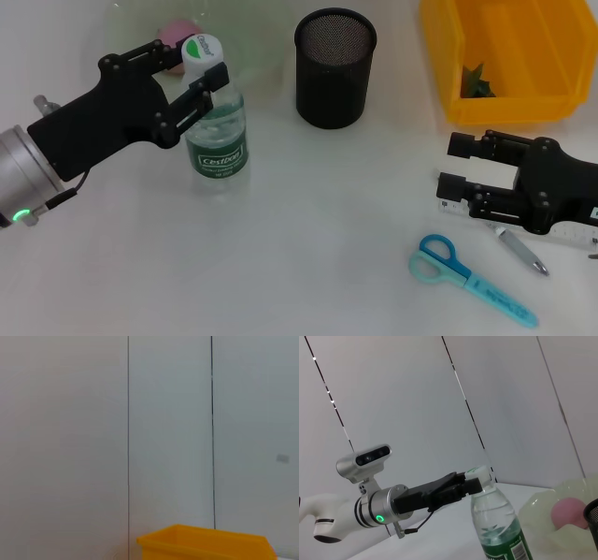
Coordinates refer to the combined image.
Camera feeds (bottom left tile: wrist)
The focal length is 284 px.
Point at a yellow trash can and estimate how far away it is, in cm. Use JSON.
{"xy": [206, 543], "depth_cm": 56.2}
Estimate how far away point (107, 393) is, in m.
0.538
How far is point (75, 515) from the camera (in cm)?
46.8
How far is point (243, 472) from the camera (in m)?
0.852
